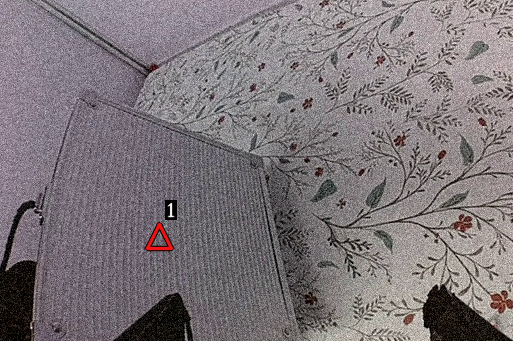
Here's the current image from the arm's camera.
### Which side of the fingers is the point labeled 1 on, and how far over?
107 mm to the left to line up with the point labeled 1.

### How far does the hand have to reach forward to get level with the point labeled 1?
Approx. 110 mm.

